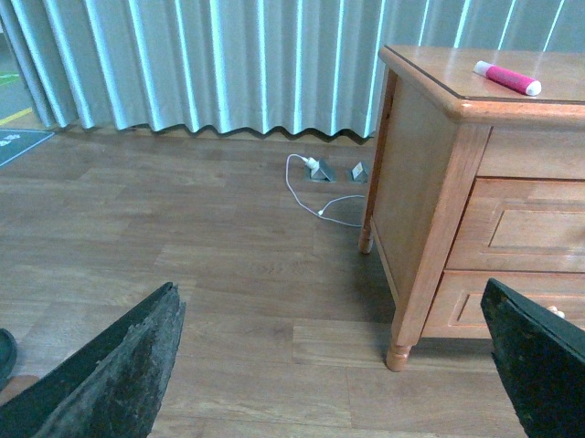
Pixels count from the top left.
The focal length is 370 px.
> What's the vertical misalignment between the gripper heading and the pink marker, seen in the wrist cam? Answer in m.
Up: 0.002 m
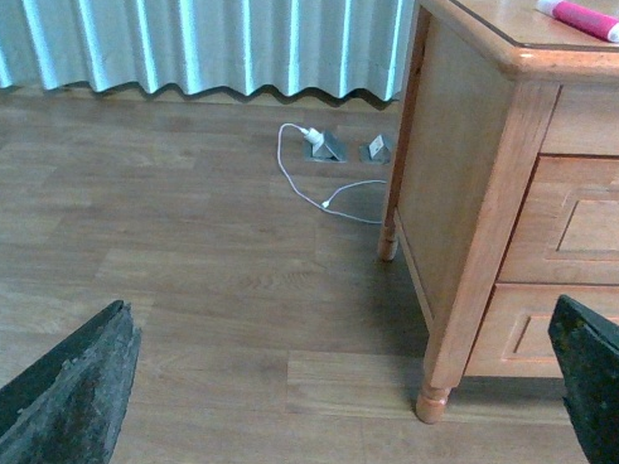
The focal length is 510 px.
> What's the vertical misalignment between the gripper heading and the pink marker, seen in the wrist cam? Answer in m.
Up: 0.002 m
